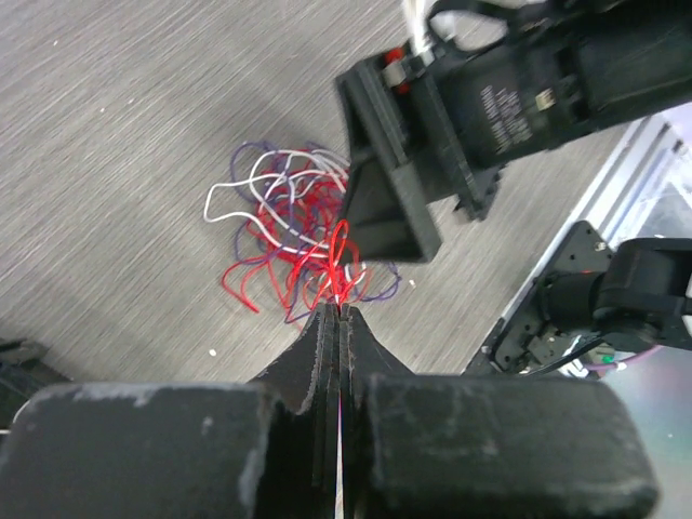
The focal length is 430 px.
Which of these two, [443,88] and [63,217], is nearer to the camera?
[443,88]

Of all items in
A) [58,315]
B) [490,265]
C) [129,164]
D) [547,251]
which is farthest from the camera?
[547,251]

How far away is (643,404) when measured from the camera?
19.02 inches

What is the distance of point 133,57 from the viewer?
33.0 cm

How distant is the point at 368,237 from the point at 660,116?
20.61 inches

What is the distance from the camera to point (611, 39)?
0.535 feet

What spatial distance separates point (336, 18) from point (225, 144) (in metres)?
0.166

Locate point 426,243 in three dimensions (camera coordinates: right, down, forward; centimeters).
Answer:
(4.0, -0.9, 21.4)

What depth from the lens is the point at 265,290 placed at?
349 millimetres

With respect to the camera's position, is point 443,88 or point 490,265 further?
point 490,265

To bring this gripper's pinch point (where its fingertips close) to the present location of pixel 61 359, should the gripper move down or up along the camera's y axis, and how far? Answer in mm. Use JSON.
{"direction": "down", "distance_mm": 50}

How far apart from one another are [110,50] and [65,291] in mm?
187

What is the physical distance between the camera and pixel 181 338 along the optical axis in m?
0.323

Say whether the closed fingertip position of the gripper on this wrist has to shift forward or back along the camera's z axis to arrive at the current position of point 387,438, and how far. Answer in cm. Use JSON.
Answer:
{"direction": "back", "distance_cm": 11.7}

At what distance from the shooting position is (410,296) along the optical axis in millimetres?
395

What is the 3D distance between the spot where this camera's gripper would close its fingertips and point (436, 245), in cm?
9.0

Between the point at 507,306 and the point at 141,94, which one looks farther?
the point at 507,306

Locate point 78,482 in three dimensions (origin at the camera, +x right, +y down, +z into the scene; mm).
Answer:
(-19, 15, 29)

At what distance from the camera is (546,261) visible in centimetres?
45.6

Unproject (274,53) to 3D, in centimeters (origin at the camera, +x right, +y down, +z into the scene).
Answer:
(-6.4, -18.3, 37.1)

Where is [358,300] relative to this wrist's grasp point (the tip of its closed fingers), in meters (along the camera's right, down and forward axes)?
(0.013, 0.015, 0.219)

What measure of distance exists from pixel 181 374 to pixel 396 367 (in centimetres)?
27.5

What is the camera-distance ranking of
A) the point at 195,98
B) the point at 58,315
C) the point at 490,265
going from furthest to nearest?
1. the point at 490,265
2. the point at 195,98
3. the point at 58,315

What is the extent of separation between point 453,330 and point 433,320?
25 millimetres

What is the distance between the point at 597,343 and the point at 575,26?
1.094 ft

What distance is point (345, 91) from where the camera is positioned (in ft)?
0.629

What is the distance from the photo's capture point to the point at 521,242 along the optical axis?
1.464 feet
